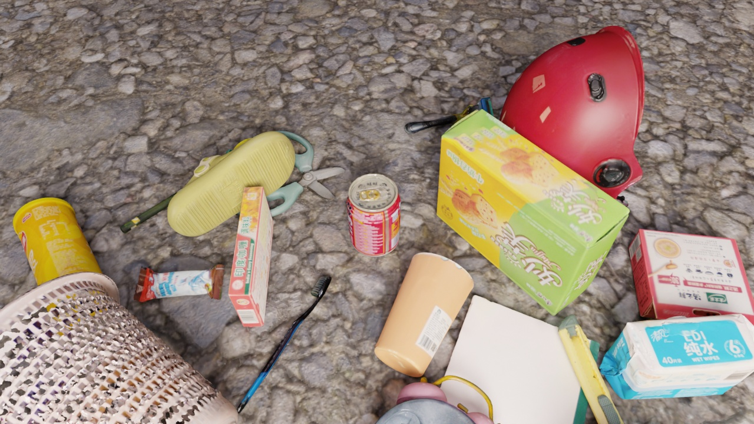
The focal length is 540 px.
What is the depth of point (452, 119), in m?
0.825
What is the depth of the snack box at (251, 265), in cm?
65.9
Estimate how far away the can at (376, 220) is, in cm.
67.9
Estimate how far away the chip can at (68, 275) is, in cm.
65.4
